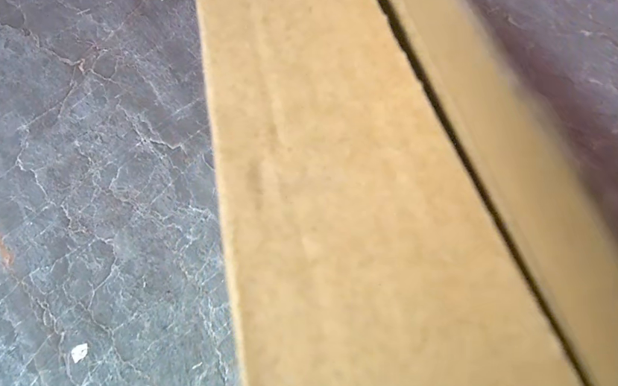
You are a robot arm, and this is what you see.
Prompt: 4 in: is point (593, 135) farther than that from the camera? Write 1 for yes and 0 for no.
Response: 1

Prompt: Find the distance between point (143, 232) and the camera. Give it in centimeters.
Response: 26.0

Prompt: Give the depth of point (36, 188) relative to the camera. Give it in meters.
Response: 0.285

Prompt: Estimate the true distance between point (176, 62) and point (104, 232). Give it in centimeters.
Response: 11.6

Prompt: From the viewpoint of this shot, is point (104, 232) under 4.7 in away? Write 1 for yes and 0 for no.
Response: 0

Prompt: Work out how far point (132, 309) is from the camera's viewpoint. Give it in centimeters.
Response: 24.0

